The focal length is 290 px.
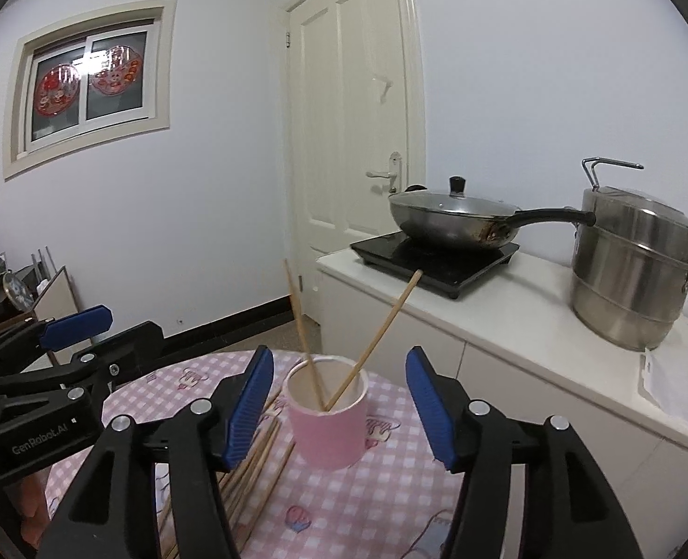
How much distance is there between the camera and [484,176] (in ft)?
2.47

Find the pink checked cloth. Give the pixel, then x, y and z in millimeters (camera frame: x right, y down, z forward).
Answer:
[363,503], at (21, 227, 229)

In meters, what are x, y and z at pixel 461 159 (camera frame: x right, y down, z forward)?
(0.366, -0.373, 0.796)

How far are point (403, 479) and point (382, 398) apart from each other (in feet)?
0.42

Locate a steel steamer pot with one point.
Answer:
[639, 265]

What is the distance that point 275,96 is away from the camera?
1.42m

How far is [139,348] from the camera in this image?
11.1cm

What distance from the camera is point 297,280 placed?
1874mm

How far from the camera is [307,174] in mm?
1459

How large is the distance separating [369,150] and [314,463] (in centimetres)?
109.4

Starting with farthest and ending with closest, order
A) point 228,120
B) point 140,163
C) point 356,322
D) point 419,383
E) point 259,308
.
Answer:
point 259,308 > point 228,120 > point 140,163 > point 356,322 > point 419,383

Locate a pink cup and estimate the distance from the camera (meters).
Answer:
(328, 426), 0.236 meters

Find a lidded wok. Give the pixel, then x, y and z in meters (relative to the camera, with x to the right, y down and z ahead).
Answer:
[456,218], at (0.206, -0.111, 0.494)

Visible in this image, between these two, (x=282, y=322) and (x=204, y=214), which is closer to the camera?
(x=204, y=214)

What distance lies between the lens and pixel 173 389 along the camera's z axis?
372 mm

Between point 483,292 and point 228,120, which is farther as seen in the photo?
point 228,120

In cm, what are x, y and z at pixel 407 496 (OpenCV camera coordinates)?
(6.7, 22.3, 23.2)

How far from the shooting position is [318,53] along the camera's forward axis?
1.11 metres

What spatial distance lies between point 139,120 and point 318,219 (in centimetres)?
113.1

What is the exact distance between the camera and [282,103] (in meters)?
1.44

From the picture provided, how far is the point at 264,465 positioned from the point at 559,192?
0.85 meters

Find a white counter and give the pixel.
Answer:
[526, 340]
